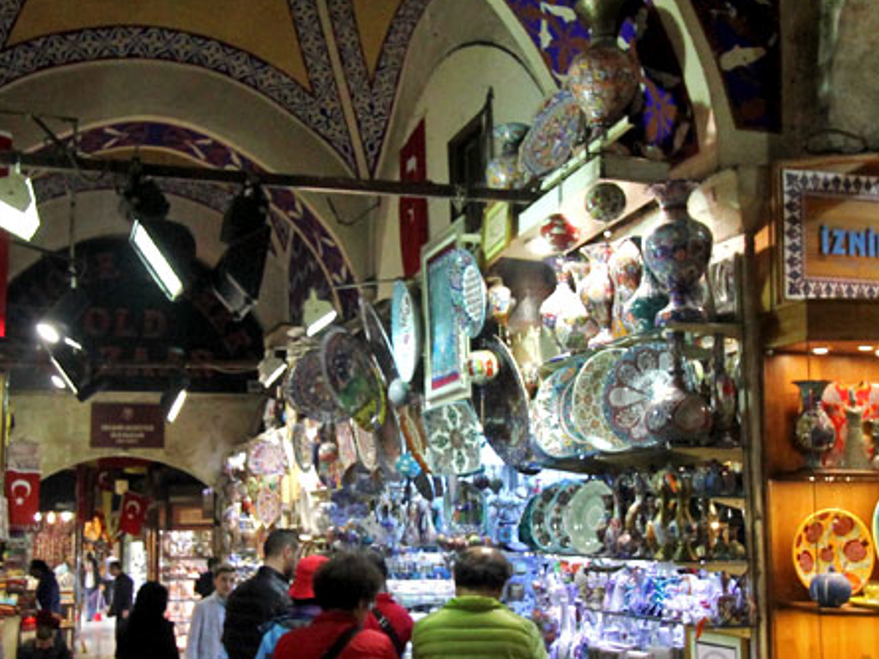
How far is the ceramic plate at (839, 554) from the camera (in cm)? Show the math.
Opposite edges: (791, 550), (874, 550)
Actual size ≈ 28.0 cm
Size in pixels = 874 - 791 = 83 px
Focal length ≈ 1160 px
Distance = focal length · actual size / size in pixels = 1160 · 28.0 / 83 = 391.3 cm
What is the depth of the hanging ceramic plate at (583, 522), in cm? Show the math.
Opposite edges: (598, 479), (575, 553)
Actual size ≈ 32.8 cm
Size in pixels = √((598 - 575)² + (553 - 479)²) = 77 px
Distance = focal length · actual size / size in pixels = 1160 · 32.8 / 77 = 494.1 cm
